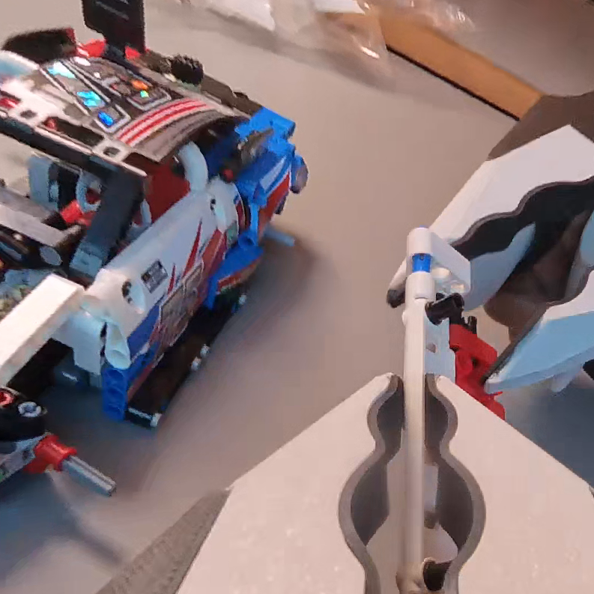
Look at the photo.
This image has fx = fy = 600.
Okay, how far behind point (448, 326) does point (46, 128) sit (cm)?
around 4.9 cm
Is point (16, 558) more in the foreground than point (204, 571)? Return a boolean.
false
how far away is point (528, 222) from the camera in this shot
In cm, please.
around 20.9 cm
